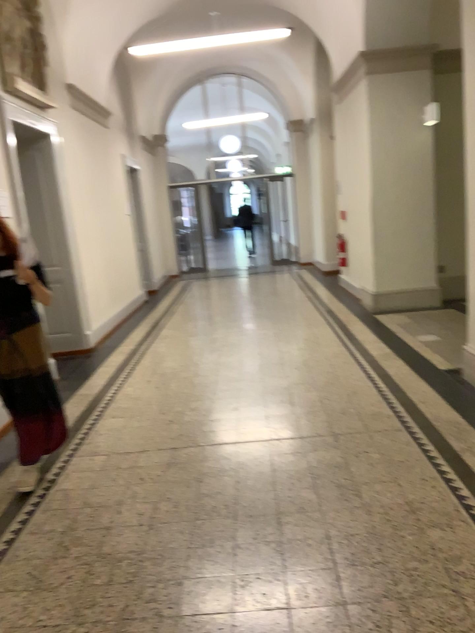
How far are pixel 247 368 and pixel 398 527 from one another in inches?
102

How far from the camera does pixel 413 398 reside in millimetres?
3660

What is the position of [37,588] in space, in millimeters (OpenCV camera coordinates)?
(-812, 1105, 2141)

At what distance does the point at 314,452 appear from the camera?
3043 mm

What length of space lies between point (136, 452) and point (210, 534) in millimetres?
1045

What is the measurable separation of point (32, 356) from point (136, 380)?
5.62 feet

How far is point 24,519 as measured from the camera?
2.64m

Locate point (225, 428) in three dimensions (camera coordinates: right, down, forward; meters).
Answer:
(-0.09, 0.75, 3.52)

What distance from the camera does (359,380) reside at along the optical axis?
4.13 metres

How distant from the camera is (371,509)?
244 centimetres

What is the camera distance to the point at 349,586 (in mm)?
1978

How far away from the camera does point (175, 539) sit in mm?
2355

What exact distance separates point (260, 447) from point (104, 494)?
0.93m

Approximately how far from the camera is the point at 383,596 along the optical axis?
1912 millimetres

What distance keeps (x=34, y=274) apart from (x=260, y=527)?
189cm

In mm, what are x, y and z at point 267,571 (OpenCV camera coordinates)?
(113, 1014, 2098)

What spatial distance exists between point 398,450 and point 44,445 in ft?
6.64

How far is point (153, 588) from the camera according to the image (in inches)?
81.0
